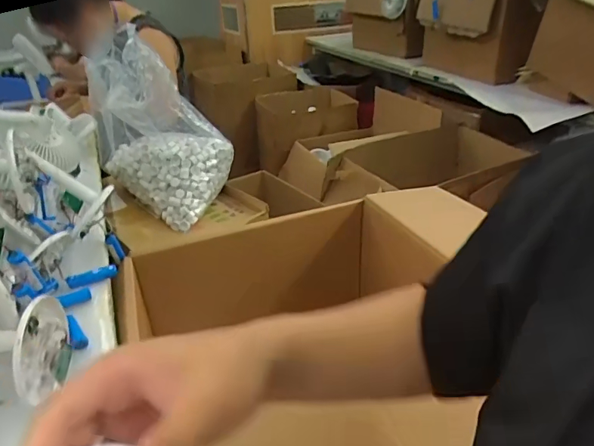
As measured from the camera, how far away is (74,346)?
1.704ft

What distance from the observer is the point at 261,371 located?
26.2 centimetres

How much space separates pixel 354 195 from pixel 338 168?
4.40 inches

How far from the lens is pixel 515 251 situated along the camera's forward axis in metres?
0.25

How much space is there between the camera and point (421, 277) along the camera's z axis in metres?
1.11

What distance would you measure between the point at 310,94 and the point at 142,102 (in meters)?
1.84

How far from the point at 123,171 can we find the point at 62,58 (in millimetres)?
1416

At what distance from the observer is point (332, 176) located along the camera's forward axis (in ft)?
5.21

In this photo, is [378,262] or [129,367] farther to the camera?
[378,262]

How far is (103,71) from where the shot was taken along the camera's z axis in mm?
942

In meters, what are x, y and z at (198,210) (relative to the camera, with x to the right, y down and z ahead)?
(-0.224, -0.028, 1.009)

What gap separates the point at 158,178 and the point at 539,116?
1.04 meters

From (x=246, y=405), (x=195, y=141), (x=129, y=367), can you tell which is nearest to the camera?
(x=129, y=367)

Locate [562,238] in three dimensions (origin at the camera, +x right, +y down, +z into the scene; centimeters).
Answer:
(13.1, 0.8, 21.9)

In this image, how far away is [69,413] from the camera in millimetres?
198

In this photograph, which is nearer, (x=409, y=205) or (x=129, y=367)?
(x=129, y=367)

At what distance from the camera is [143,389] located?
227mm

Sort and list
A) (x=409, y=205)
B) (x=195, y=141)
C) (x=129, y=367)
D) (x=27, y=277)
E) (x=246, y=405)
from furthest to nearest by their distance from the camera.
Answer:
(x=195, y=141)
(x=409, y=205)
(x=27, y=277)
(x=246, y=405)
(x=129, y=367)

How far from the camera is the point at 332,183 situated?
1.59m

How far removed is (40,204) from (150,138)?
0.44 meters

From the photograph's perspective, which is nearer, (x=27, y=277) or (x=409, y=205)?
(x=27, y=277)

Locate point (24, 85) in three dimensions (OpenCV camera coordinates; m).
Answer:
(-0.970, -0.488, 1.583)

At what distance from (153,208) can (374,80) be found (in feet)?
6.01
